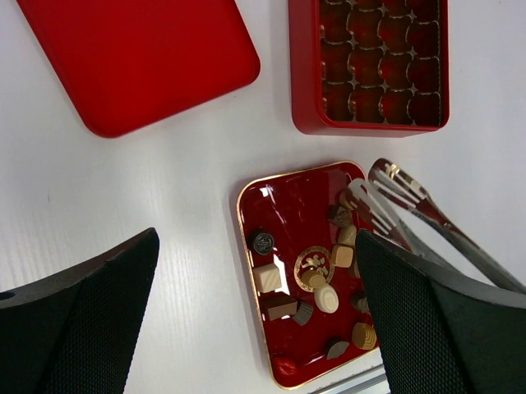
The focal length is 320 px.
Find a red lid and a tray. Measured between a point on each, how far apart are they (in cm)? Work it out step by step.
Red lid: pixel (136, 61), depth ≈ 30.5 cm
Tray: pixel (288, 204), depth ≈ 36.9 cm
Gap across the image ≈ 20.3 cm
Depth gap = 36.9 − 30.5 = 6.4 cm
Total distance = √(gap across the image² + depth gap²) = √(20.3² + 6.4²) = 21.3 cm
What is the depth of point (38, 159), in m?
0.279
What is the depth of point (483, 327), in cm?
6.6
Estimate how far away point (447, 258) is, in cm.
47.4
